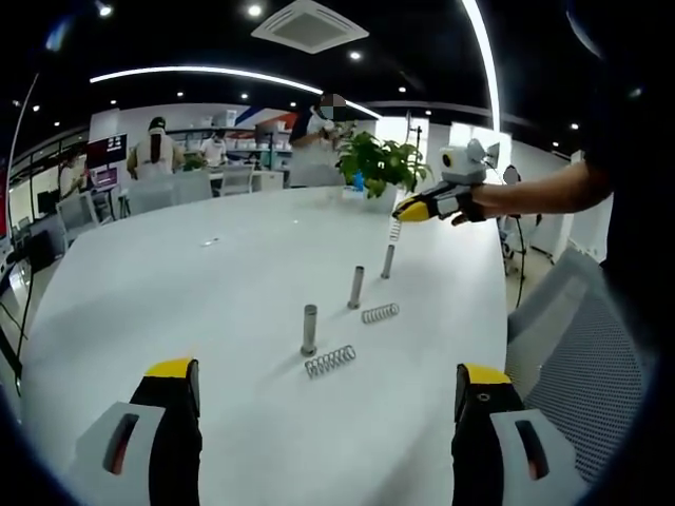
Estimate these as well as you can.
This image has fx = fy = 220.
The distance between the lens and point (461, 132) is 4.0 m.
The distance between the lens and point (231, 158) is 4.0 m.
The distance between the lens and point (286, 351) is 0.2 m.
The distance between the lens and point (272, 115) is 4.4 m.
